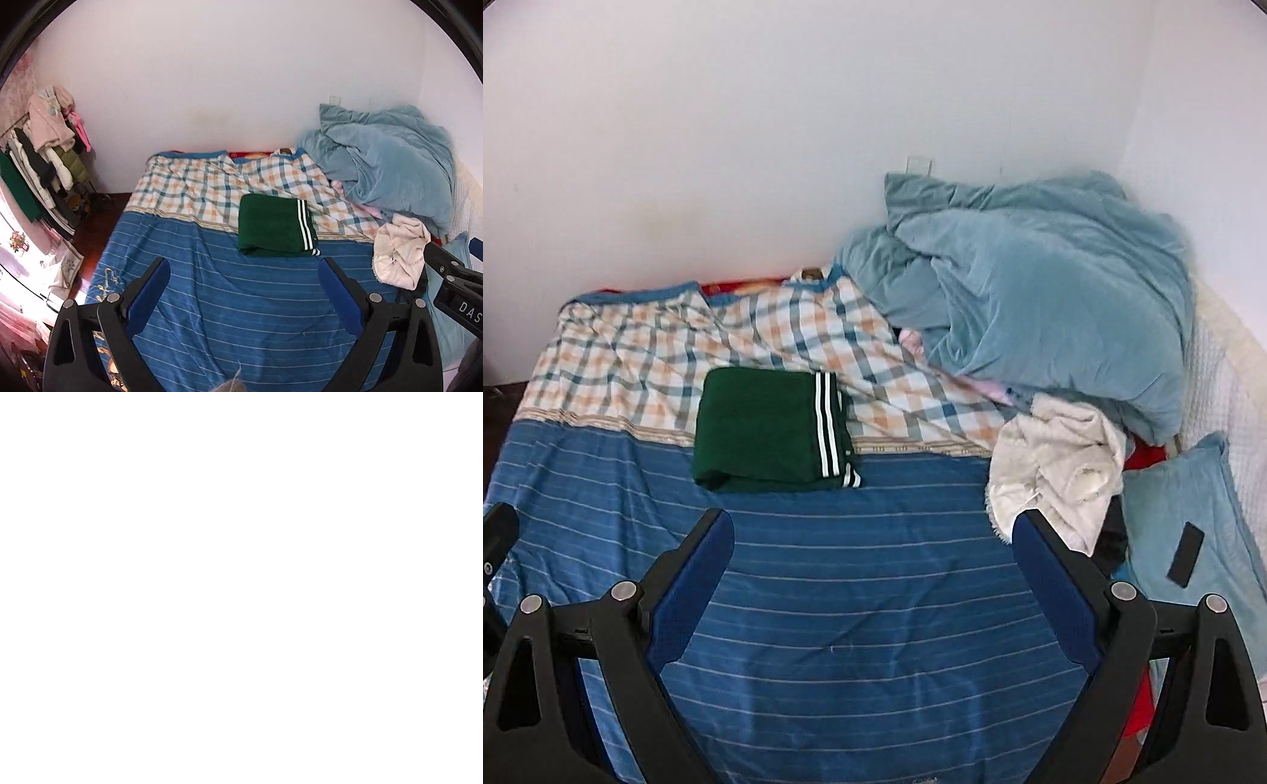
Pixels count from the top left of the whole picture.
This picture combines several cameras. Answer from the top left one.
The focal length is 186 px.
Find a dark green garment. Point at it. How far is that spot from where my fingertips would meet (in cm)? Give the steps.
Where the fingertips would meet: pixel (243, 252), depth ≈ 13.1 cm
Dark green garment: pixel (273, 225), depth ≈ 72.1 cm
Ahead = object depth - fingertip depth = 72.1 - 13.1 = 59.0 cm
Right of the fingertips ≈ 12.1 cm
Down from the fingertips ≈ 4.8 cm
Total distance = √(ahead² + right² + down²) = √(59.0² + 12.1² + 4.8²) = 60.4 cm
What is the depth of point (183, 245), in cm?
74.7
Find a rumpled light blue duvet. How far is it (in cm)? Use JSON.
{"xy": [386, 162], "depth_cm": 58.2}
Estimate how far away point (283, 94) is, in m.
0.922
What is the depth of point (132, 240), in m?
0.735
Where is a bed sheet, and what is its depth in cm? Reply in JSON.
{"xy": [242, 301], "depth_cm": 57.8}
